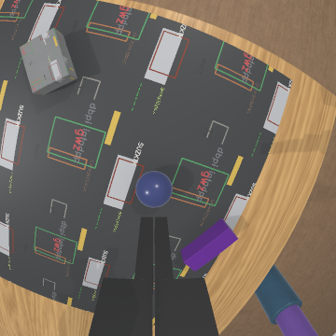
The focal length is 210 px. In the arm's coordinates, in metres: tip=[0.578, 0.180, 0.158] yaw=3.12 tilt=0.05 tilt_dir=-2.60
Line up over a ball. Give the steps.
Ball: pixel (154, 189)
Spot straight below the gripper: (148, 163)
Gap right in the picture ≈ 0.005 m
Gap up in the picture ≈ -0.019 m
Picture right, in the arm's axes = (cos(yaw), sin(yaw)) = (cos(3.12), sin(3.12)) = (-1.000, 0.022)
Picture up, in the arm's axes = (-sin(yaw), cos(yaw)) = (-0.022, -1.000)
Move = gap right × picture right + gap up × picture up = 0.005 × (-1.000, 0.022) + (-0.019) × (-0.022, -1.000) = (-0.005, 0.019) m
New position = tip + move = (0.578, 0.180) + (-0.005, 0.019) = (0.573, 0.199) m
Length of the move = √((-0.005)² + 0.019²) = 0.01965 m
Lined up already (within 0.02 m)? 0.01965 < 0.02, so yes
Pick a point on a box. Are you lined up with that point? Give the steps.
Box: pixel (48, 62)
Spot straight below the gripper: (148, 163)
Gap right in the picture ≈ -0.110 m
Gap up in the picture ≈ 0.123 m
Picture right, in the arm's axes = (cos(yaw), sin(yaw)) = (cos(3.12), sin(3.12)) = (-1.000, 0.022)
Picture up, in the arm's axes = (-sin(yaw), cos(yaw)) = (-0.022, -1.000)
Move = gap right × picture right + gap up × picture up = -0.110 × (-1.000, 0.022) + 0.123 × (-0.022, -1.000) = (0.107, -0.125) m
New position = tip + move = (0.578, 0.180) + (0.107, -0.125) = (0.685, 0.055) m
Length of the move = √(0.107² + (-0.125)²) = 0.165 m
Lined up (within 0.02 m)? 0.165 ≥ 0.02, so no
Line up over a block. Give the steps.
Block: pixel (208, 245)
Spot straight below the gripper: (148, 163)
Gap right in the picture ≈ 0.078 m
Gap up in the picture ≈ -0.104 m
Picture right, in the arm's axes = (cos(yaw), sin(yaw)) = (cos(3.12), sin(3.12)) = (-1.000, 0.022)
Picture up, in the arm's axes = (-sin(yaw), cos(yaw)) = (-0.022, -1.000)
Move = gap right × picture right + gap up × picture up = 0.078 × (-1.000, 0.022) + (-0.104) × (-0.022, -1.000) = (-0.076, 0.106) m
New position = tip + move = (0.578, 0.180) + (-0.076, 0.106) = (0.502, 0.286) m
Length of the move = √((-0.076)² + 0.106²) = 0.130 m
Lined up already (within 0.02 m)? 0.130 ≥ 0.02, so no
